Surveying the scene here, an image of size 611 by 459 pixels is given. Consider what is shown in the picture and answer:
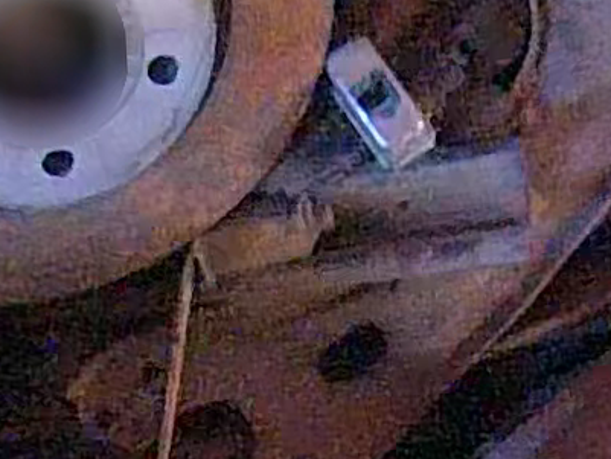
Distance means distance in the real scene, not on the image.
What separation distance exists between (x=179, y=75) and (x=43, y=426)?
235 mm

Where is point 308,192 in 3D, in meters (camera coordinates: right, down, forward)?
(0.002, -0.021, 0.561)

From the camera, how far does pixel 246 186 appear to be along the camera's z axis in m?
0.555

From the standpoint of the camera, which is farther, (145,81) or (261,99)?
(261,99)

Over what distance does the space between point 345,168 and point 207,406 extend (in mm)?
159

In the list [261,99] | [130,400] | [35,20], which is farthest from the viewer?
[130,400]

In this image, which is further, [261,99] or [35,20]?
[261,99]

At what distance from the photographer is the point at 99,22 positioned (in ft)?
1.429

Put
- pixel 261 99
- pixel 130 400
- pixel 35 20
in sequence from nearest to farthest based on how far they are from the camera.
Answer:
pixel 35 20, pixel 261 99, pixel 130 400

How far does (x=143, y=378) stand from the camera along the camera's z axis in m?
0.583

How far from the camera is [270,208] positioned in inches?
22.15

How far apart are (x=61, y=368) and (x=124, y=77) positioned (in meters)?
0.199

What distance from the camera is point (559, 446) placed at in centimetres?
55.7

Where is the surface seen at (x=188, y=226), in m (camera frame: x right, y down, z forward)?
(-0.066, -0.002, 0.555)

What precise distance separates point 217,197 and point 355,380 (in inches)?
5.37

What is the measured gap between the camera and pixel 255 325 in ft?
1.887

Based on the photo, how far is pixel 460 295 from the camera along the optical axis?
573mm

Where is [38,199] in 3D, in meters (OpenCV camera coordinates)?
(-0.127, -0.015, 0.477)

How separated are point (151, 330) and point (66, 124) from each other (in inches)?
6.40

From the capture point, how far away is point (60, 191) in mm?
479

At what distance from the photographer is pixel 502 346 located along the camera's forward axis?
579 millimetres

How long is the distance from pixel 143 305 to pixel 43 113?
0.518 ft

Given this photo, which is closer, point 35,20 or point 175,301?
point 35,20
